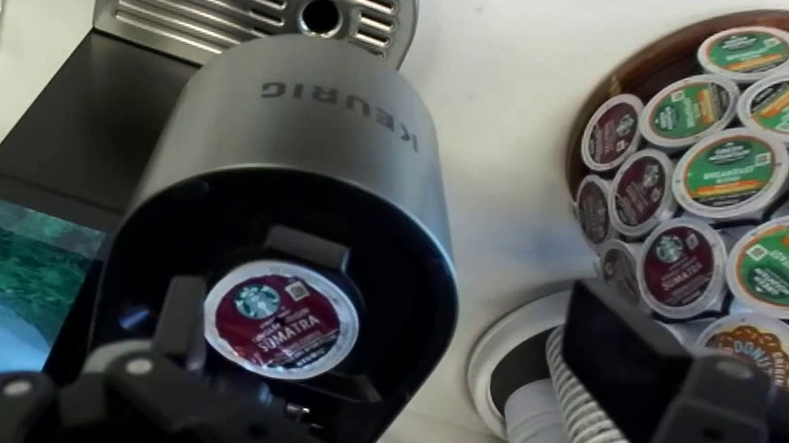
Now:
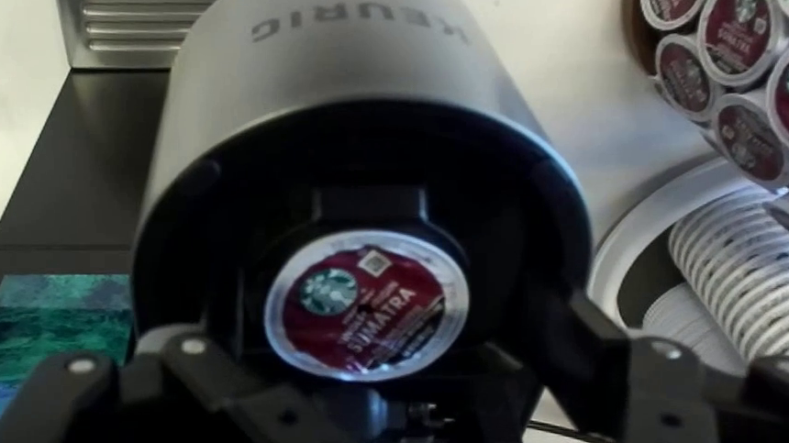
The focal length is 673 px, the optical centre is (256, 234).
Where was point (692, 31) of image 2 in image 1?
[610, 178]
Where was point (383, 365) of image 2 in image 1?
[279, 367]
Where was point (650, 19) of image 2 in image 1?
[585, 156]
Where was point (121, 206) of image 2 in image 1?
[110, 174]
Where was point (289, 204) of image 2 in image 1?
[249, 228]
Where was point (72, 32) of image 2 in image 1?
out of view
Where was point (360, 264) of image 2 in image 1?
[286, 288]
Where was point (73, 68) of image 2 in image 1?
[94, 28]
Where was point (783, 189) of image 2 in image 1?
hidden
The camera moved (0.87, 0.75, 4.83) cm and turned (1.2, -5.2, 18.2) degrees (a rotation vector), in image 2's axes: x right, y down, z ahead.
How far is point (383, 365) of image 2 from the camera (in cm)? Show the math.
Same point in image 1: (279, 367)
Lens distortion: small
Without the rotation = (279, 367) rotated by (-1.2, 5.2, -18.2) degrees = (383, 359)
Parallax in y = 359 - 365 = -6 px, too small to triangulate
Depth by eye ≈ 18.1 cm
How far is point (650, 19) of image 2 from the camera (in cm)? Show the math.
Same point in image 1: (585, 156)
Lens distortion: small
Without the rotation = (585, 156) rotated by (-1.2, 5.2, -18.2) degrees = (621, 54)
Parallax in y = 54 - 19 = 35 px
Pixels from centre = 54 - 234 = -180 px
Depth = (focal length * move down - pixels from centre * move ahead) / parallax = (673 * 0.75 - (-180) * 4.83) / 35 = (504.75 - (-869.4)) / 35 = 1374.15 / 35 = 39.3 cm
